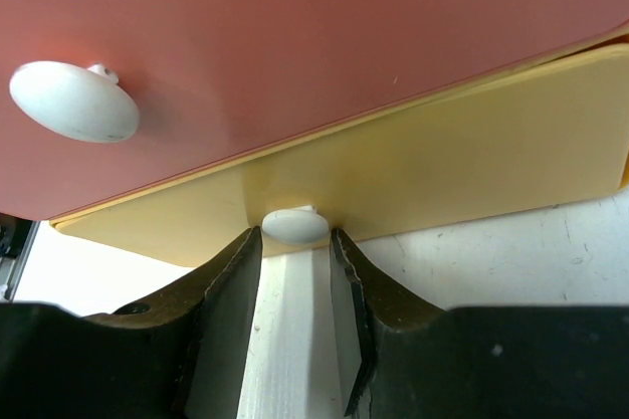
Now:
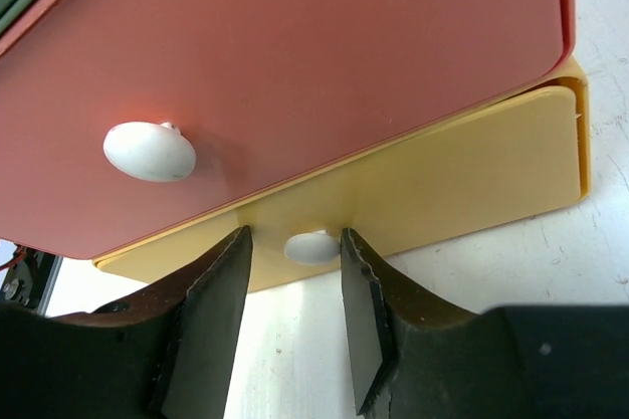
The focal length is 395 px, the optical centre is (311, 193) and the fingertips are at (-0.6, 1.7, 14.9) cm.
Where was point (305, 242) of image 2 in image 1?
[288, 220]
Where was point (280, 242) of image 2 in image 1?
[259, 215]
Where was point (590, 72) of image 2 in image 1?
out of view
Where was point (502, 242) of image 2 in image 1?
[517, 232]
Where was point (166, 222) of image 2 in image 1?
[121, 187]
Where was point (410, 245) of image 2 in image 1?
[409, 227]
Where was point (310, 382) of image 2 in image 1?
[288, 366]
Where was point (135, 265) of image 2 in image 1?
[98, 229]
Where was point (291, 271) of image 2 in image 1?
[273, 246]
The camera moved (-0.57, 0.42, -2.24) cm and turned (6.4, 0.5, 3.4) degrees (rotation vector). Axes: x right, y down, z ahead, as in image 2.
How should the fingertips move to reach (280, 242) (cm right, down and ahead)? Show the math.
Same point in image 1: (259, 215)
Lens distortion: small
Corrected for the turn = (259, 215) rotated by (-6.4, -0.5, -3.4) degrees = (258, 263)
Disparity in x = 258 - 280 = -22 px
Pixels from centre = 258 - 311 = -53 px
Depth = (focal length * move right - pixels from centre * move ahead) / disparity = (395 * (-0.57) - (-53) * (-2.24)) / (-22) = (-225.15 - 118.72) / (-22) = -343.87 / (-22) = 15.6 cm
Right of the camera = (x - centre x) * depth / focal length = (280 - 311) * 15.6 / 395 = -1.2 cm
Down from the camera = (y - centre y) * depth / focal length = (242 - 193) * 15.6 / 395 = 1.9 cm
Offset = (right, down, depth) - fingertips = (-1.2, 1.9, 15.6) - (-0.6, 1.7, 14.9) = (-0.6, 0.2, 0.7) cm
Between the fingers? yes
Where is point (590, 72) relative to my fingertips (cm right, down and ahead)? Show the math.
Same point in image 1: out of view, so can't triangulate
Depth ~ 15.9 cm
Right of the camera ~ 11.4 cm
Down from the camera ~ -4.9 cm
Offset = (right, down, depth) - fingertips = (11.4, -4.9, 15.9) - (-0.6, 1.7, 14.9) = (12.0, -6.6, 1.0) cm
Between the fingers? no
